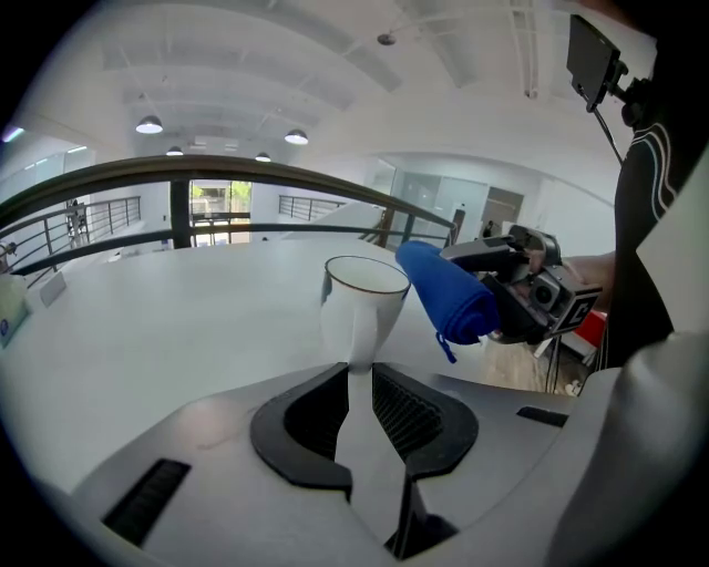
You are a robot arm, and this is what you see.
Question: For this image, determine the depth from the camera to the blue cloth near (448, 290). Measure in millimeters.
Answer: Roughly 131 millimeters.

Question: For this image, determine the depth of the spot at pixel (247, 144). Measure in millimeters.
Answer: Roughly 4067 millimeters.

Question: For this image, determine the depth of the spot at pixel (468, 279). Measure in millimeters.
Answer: Roughly 124 millimeters.

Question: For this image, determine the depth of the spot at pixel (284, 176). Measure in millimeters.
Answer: Roughly 532 millimeters.

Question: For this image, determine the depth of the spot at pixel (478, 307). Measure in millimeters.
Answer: Roughly 113 millimeters.

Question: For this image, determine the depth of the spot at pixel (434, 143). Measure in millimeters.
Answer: Roughly 2444 millimeters.

